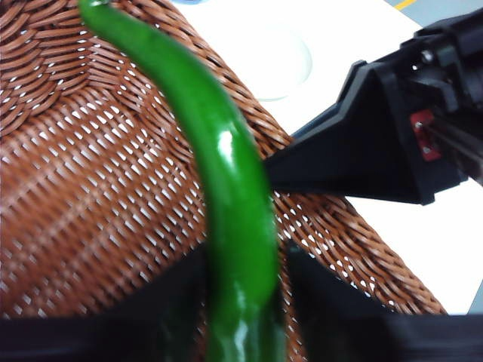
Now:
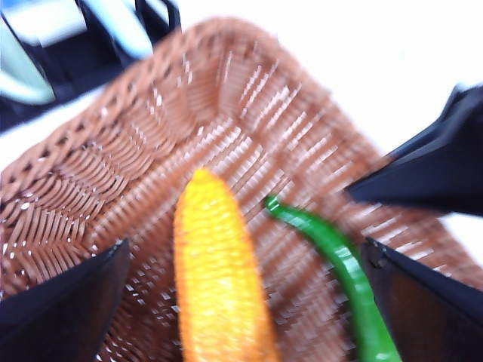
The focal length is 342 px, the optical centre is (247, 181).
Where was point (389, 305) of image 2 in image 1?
on the gripper
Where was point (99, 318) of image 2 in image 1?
on the gripper
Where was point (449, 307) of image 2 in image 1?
on the gripper
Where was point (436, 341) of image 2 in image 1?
on the gripper
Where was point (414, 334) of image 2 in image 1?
on the gripper
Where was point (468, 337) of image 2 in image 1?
on the gripper
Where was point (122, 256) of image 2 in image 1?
on the gripper
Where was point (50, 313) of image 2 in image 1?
on the gripper
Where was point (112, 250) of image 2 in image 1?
on the gripper
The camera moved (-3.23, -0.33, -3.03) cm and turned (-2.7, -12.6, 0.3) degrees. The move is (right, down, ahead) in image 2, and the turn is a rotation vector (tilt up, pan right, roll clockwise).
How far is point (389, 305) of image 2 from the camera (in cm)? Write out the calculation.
Match in image 1: it moves with the camera, so can't triangulate
Estimated depth ~ 9.7 cm
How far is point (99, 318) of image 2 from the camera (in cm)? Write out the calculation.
Match in image 1: it moves with the camera, so can't triangulate
Estimated depth ~ 9.2 cm
